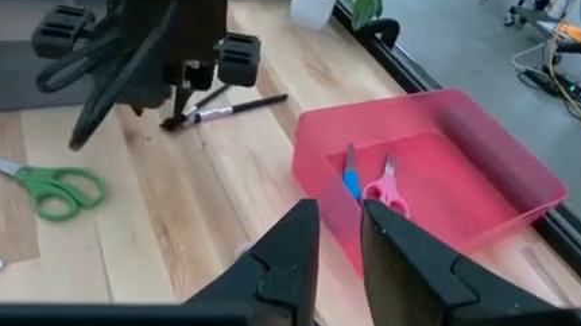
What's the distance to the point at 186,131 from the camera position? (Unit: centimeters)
48 cm

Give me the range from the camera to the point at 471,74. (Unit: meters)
2.70 m

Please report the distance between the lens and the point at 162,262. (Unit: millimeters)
373 mm

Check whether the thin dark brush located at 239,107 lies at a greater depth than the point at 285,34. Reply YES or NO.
NO

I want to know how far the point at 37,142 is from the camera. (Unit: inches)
17 in

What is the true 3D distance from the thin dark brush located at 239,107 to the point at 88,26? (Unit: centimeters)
20 cm

